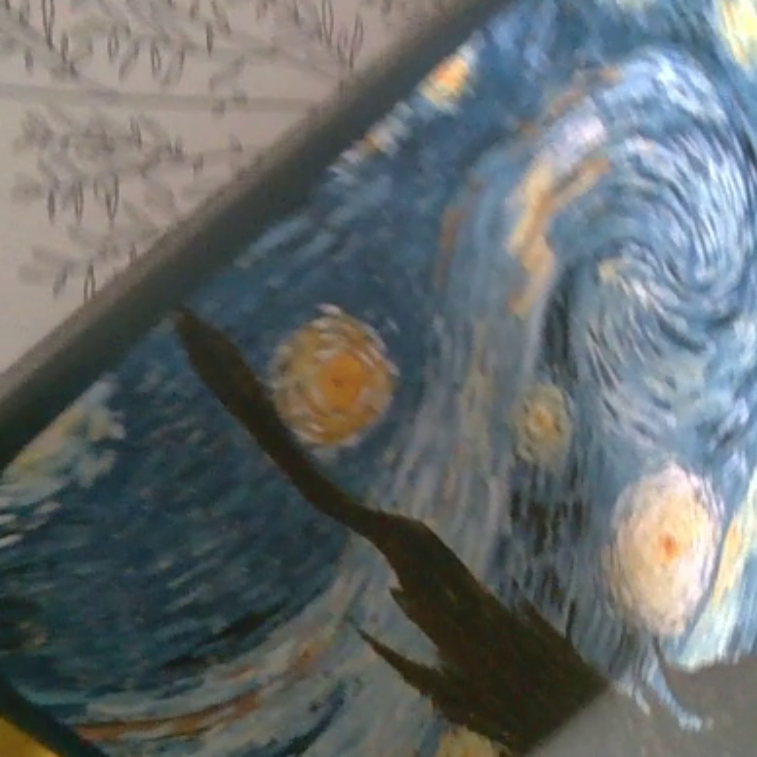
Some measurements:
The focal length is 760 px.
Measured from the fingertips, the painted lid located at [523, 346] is 4.5 cm away.
